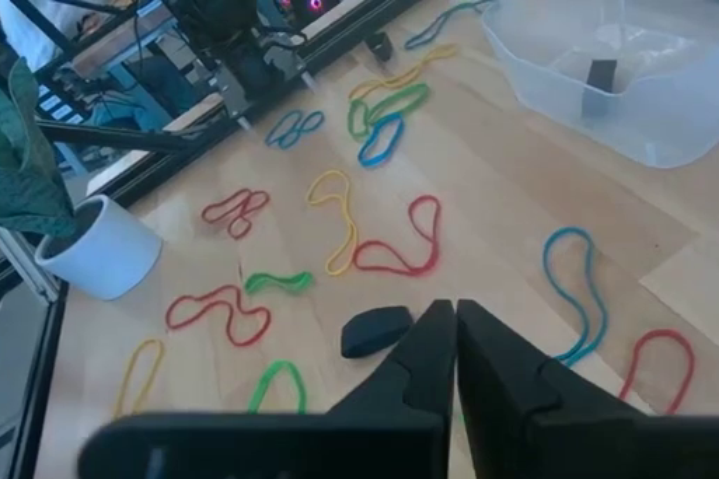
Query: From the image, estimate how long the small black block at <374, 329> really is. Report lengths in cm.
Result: 5.1 cm.
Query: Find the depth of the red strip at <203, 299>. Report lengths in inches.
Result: Approximately 17.1 in.
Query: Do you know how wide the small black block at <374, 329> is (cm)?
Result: 2.6 cm
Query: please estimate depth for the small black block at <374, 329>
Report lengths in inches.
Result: 12.0 in, roughly.
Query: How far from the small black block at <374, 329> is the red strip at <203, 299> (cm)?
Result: The distance is about 21.8 cm.
